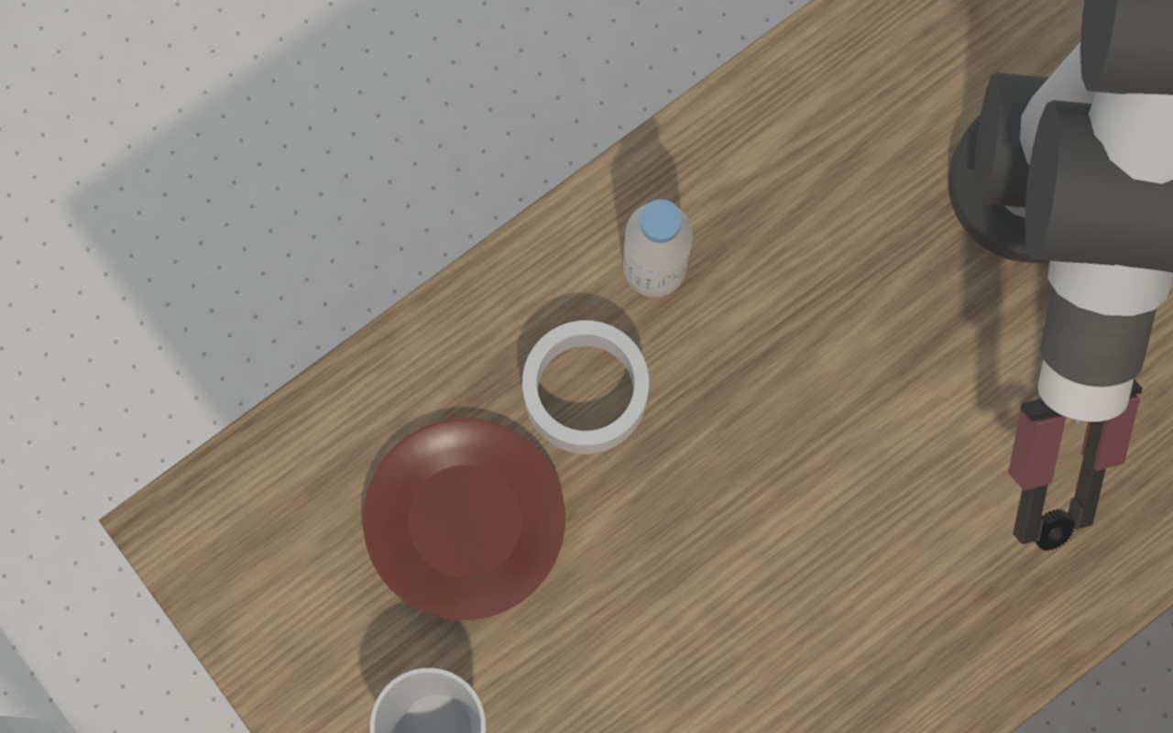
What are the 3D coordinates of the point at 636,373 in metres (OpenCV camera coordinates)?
(0.039, 0.005, 1.692)

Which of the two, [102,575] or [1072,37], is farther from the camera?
[102,575]

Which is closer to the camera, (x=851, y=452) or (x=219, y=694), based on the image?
(x=851, y=452)

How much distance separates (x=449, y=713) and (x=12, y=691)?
38.15 inches

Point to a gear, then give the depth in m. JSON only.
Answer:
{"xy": [1058, 528], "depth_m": 1.536}

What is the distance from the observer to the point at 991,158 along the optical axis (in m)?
1.627

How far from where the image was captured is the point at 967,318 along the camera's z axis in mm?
1748

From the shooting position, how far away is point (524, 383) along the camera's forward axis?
66.54 inches

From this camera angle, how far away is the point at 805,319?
174.8 cm

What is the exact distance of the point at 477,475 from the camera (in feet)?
5.648

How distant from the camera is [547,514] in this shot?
67.15 inches

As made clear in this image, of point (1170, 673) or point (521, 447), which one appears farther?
point (1170, 673)

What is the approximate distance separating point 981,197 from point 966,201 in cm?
7.3

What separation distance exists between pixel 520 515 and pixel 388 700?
19.1 cm

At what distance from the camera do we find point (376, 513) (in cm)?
170.4

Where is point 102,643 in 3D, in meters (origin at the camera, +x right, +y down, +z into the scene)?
(-0.551, 0.316, 2.492)

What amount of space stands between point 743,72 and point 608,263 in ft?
0.636

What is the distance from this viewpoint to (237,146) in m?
2.599
